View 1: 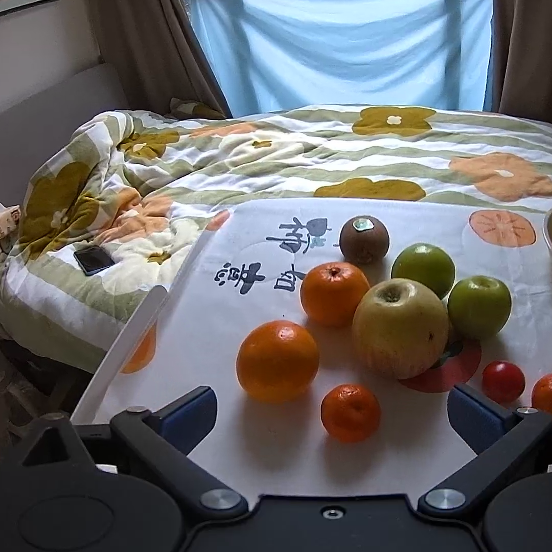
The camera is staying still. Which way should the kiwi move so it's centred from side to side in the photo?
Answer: Left.
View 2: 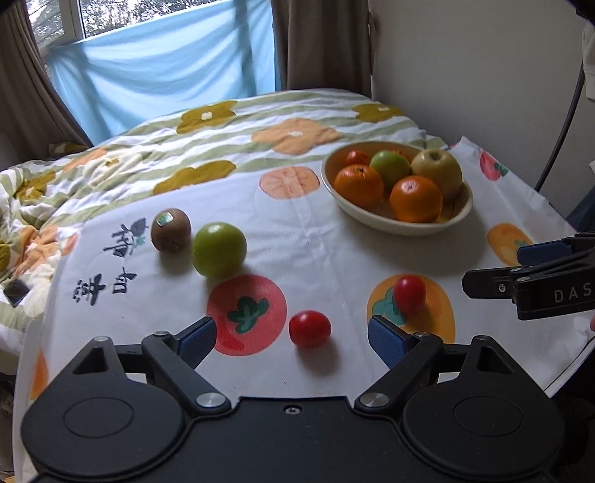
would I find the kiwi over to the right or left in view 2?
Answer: Left.
